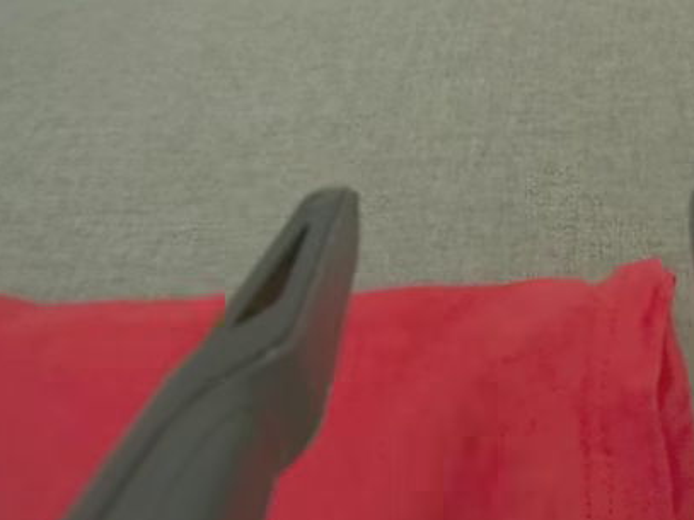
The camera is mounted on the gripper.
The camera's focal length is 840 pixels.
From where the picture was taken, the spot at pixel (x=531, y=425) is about 0.178 m away.
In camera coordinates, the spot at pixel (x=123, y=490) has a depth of 0.075 m.
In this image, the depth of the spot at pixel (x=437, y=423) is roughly 0.184 m.
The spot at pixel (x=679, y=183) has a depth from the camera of 0.211 m.
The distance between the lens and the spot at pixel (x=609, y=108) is 0.237 m.
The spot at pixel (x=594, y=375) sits 0.177 m from the camera.
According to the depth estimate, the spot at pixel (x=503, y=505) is 0.172 m from the camera.
